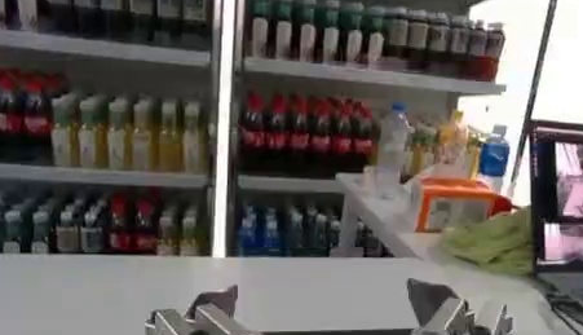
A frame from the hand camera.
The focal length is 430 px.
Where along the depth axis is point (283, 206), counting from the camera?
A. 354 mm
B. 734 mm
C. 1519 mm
C. 1519 mm
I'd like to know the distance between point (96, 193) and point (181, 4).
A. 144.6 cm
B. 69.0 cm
B. 69.0 cm
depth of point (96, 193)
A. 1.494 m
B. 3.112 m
A. 1.494 m
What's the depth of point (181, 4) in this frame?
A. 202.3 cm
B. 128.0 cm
B. 128.0 cm
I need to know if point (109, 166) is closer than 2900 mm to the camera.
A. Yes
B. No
A. Yes
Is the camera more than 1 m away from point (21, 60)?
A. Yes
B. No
A. Yes
